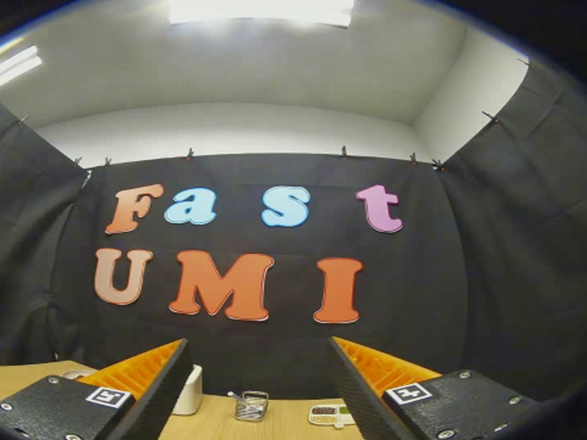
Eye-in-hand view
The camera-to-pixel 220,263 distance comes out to 97.6 centimetres.
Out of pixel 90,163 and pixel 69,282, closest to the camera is pixel 69,282.
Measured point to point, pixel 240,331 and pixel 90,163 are 159.7 centimetres apart.
